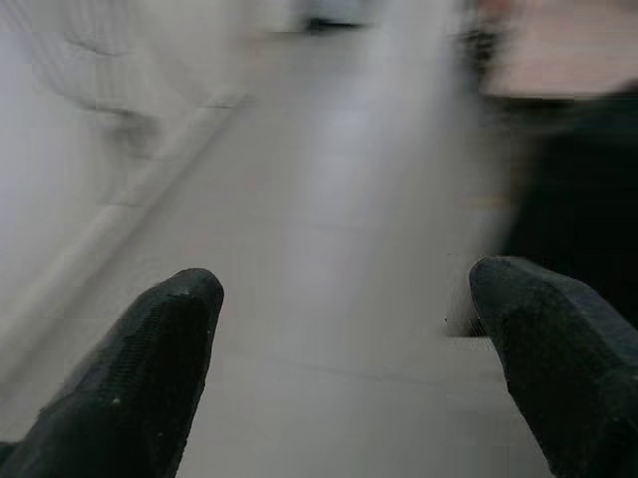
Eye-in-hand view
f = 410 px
3D dist the spot at pixel (569, 422) to the spot at pixel (524, 289) (centimeters):
2.4
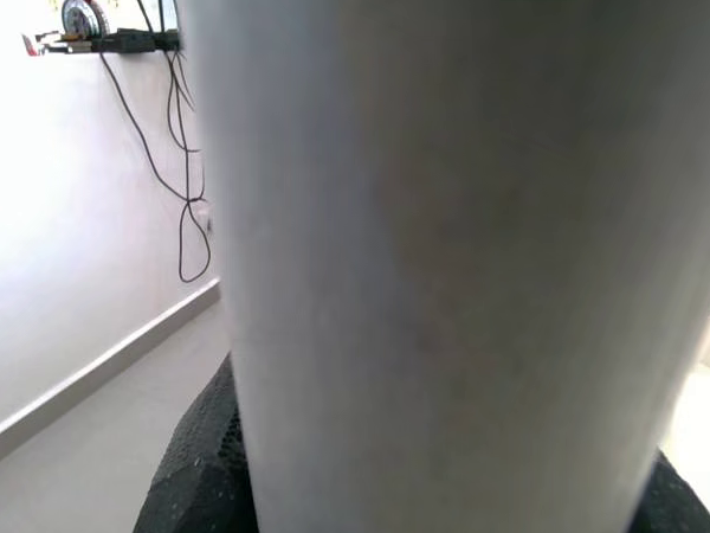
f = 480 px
3D dist the spot at pixel (444, 197) to the spot at pixel (475, 69) (centimeters):
1.1
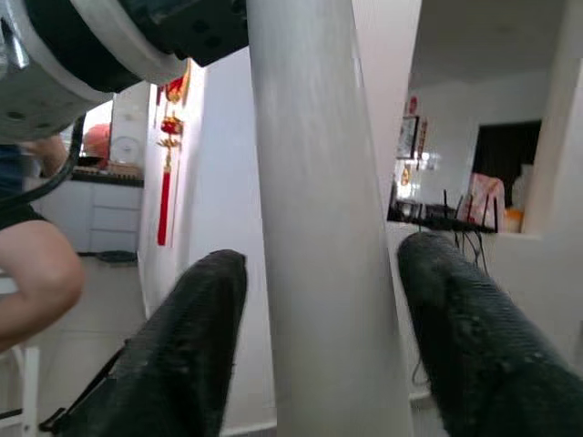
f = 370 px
3D dist the spot at pixel (379, 262) to the spot at pixel (208, 27) (centimeters):
10.3
